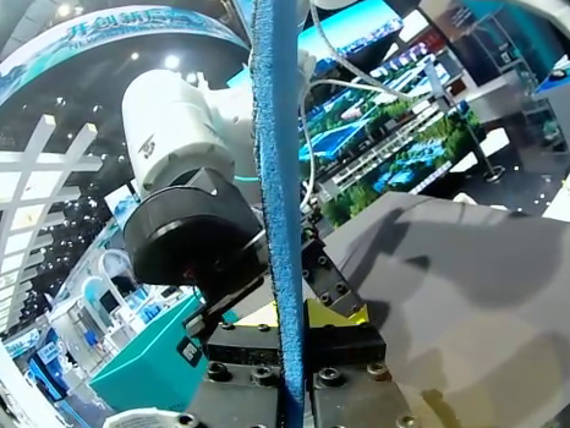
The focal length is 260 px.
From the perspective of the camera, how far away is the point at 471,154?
79.07 inches

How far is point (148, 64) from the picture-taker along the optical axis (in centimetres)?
379.8

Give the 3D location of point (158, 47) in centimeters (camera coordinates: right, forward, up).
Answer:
(-236.7, 355.0, 295.1)

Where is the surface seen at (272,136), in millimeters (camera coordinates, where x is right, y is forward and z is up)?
(-3, 53, 16)

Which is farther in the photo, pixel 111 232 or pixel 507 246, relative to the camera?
pixel 111 232

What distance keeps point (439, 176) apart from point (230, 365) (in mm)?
2480

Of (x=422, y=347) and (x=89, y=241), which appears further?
(x=89, y=241)

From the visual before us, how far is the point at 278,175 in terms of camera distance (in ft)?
0.18

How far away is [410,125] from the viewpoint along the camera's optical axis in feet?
6.81

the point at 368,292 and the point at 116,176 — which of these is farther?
the point at 116,176

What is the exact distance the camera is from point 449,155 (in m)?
1.99

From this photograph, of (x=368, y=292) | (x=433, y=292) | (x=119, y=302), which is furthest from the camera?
(x=119, y=302)

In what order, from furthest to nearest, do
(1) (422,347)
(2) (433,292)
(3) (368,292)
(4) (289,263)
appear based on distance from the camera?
1. (3) (368,292)
2. (2) (433,292)
3. (1) (422,347)
4. (4) (289,263)

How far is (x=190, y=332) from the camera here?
188mm

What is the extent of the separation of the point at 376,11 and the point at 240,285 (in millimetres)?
2860

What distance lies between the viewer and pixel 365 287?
414 millimetres

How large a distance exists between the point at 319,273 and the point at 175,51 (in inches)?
209.23

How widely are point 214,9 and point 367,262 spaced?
541.1 cm

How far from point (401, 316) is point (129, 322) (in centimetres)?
562.3

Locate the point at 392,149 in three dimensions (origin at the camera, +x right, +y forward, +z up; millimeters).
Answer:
(962, 2154, 582)

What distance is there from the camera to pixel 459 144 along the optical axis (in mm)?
1940

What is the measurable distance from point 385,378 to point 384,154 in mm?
2360

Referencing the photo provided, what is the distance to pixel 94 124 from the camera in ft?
13.70
